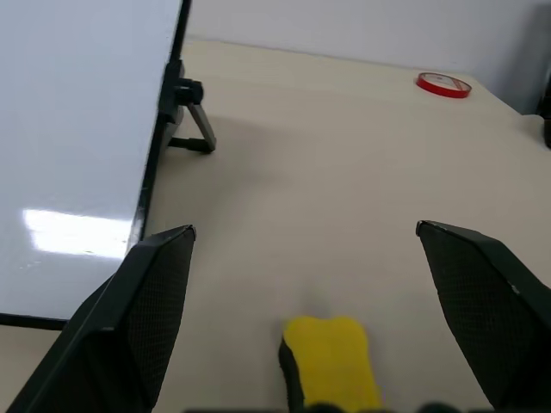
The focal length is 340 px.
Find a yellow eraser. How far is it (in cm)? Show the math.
Location: (331, 359)
Edges: (280, 364), (370, 364)
Span in the image = 370 − 280 = 90 px
Real span ≈ 4.1 cm
Depth = focal length × real span / span in the image = 340 × 4.1 / 90 = 15.5 cm
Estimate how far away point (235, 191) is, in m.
0.252
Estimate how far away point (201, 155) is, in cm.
27.8
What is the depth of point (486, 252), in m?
0.074
